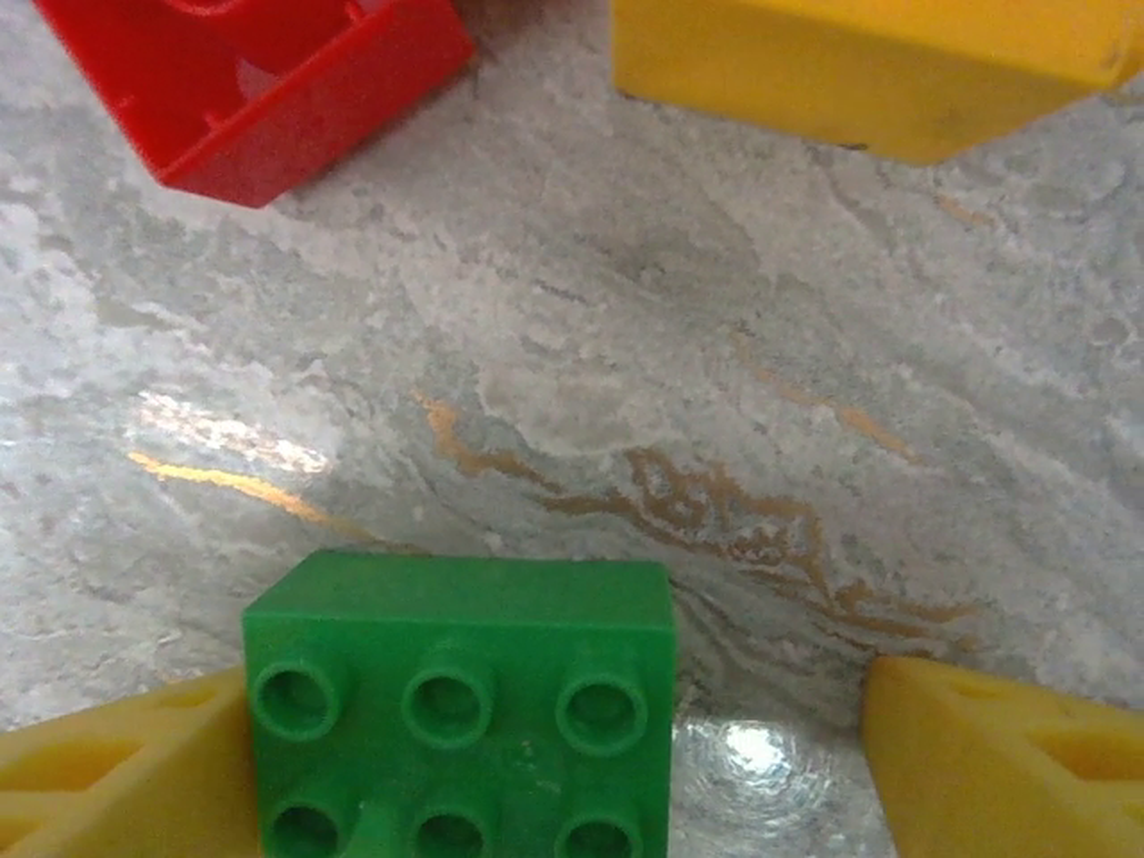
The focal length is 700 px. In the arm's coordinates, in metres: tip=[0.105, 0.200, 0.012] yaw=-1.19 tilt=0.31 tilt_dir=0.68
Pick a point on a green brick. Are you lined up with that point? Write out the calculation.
Green brick: pixel (460, 706)
Spot straight below the gripper: (582, 694)
Error right in the image ≈ -0.011 m
Error up in the image ≈ 0.009 m
Image right, in the arm's axes = (cos(yaw), sin(yaw)) = (cos(-1.19), sin(-1.19)) = (0.372, -0.928)
Image up, in the arm's axes = (-sin(yaw), cos(yaw)) = (0.928, 0.372)
Move = error right × image right + error up × image up = -0.011 × (0.372, -0.928) + 0.009 × (0.928, 0.372) = (0.004, 0.014) m
Target = tip + move = (0.105, 0.200) + (0.004, 0.014) = (0.109, 0.214) m
Distance to move = √(0.004² + 0.014²) = 0.015 m
Lined up (within 0.02 m)? 0.015 < 0.02, so yes
